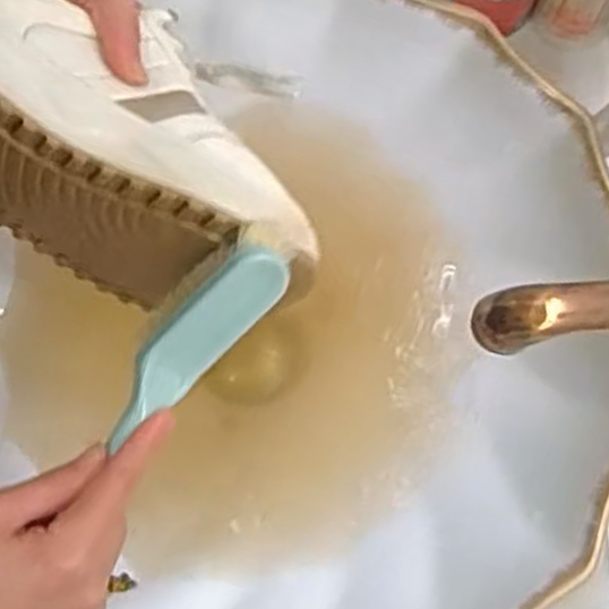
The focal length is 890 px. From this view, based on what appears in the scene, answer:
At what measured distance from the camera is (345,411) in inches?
22.74

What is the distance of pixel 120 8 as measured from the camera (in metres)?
0.45

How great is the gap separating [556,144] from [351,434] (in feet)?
0.71

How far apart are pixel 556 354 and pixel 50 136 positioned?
1.039 ft

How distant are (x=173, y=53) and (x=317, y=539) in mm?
293

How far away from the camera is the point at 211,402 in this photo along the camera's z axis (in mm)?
587

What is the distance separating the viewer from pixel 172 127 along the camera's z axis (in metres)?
0.44

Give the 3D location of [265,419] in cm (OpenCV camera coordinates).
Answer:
(-2.6, 7.5, 58.0)

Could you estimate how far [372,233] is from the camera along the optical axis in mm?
602

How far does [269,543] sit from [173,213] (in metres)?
0.23

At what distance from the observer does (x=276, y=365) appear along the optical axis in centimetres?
59.8

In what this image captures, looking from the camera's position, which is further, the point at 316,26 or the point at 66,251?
the point at 316,26

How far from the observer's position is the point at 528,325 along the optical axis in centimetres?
40.6

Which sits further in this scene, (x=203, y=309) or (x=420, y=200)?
(x=420, y=200)

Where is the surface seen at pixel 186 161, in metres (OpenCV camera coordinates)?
(-0.058, -0.070, 0.437)

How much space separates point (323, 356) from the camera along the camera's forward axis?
0.59 metres

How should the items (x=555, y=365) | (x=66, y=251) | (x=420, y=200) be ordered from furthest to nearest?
(x=420, y=200)
(x=555, y=365)
(x=66, y=251)

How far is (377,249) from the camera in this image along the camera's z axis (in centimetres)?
60.0

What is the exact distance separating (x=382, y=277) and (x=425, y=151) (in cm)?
8.9

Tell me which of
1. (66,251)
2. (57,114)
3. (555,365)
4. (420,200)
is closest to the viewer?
(57,114)

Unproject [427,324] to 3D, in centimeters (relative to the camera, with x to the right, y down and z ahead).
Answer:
(8.0, 1.3, 58.7)

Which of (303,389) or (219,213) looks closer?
(219,213)

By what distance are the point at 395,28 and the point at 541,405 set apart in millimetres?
249
